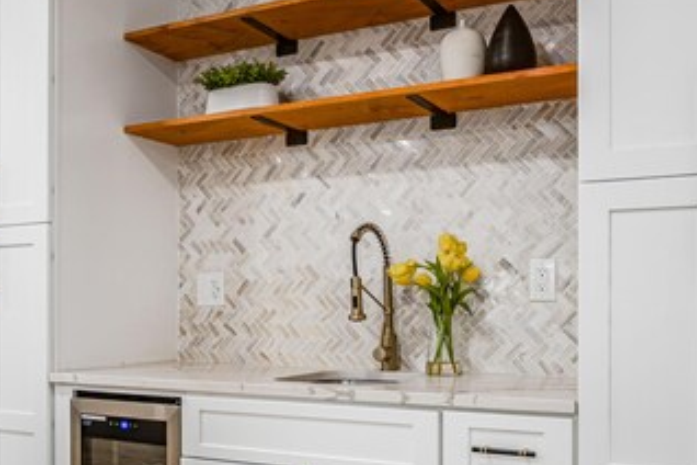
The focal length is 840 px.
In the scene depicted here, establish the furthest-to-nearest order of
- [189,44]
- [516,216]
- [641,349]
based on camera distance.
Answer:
[189,44]
[516,216]
[641,349]

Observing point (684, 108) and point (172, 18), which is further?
point (172, 18)

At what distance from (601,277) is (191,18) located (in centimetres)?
194

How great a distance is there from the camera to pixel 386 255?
2.84 m

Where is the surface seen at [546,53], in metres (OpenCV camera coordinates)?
(0.62, -0.55, 2.66)

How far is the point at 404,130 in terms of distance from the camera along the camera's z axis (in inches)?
113

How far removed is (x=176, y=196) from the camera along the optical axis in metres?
3.34

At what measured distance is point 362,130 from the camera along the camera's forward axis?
295 centimetres

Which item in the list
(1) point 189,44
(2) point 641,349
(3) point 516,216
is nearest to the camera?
(2) point 641,349

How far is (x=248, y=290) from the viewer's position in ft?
10.3

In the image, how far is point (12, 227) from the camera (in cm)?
288

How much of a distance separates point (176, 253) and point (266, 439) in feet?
3.88

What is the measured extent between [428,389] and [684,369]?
638 mm

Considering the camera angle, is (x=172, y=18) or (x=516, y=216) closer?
(x=516, y=216)

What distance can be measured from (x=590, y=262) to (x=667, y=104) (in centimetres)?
40

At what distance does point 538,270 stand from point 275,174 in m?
1.06

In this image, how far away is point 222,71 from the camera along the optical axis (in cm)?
295

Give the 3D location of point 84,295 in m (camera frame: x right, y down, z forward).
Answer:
(-0.91, 0.22, 2.89)

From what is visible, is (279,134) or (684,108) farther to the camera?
(279,134)

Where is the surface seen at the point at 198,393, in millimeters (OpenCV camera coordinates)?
(-446, 480, 2459)

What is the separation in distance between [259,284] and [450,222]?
78 centimetres

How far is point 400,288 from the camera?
2.85 meters

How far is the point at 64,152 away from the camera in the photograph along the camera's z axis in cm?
284
